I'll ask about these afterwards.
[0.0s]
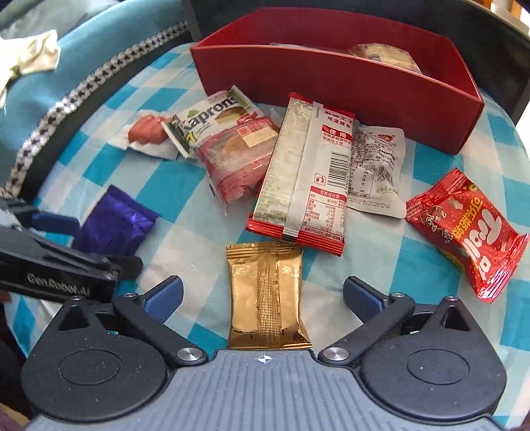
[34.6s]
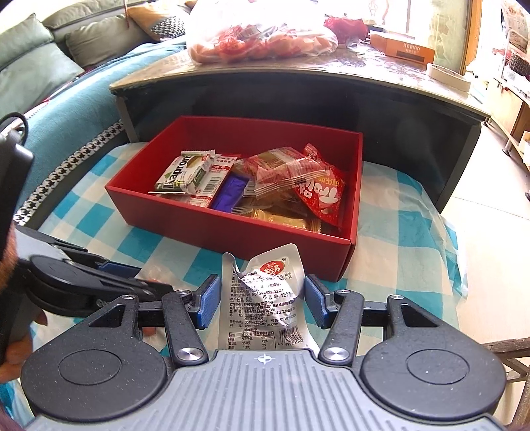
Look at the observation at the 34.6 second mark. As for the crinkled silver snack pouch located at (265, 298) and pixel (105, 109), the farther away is pixel (105, 109).
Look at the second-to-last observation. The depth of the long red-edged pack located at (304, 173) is 16 centimetres.
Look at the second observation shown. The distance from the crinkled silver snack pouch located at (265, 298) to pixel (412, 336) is 8 centimetres.
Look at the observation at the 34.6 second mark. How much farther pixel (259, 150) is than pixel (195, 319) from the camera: 28 centimetres.
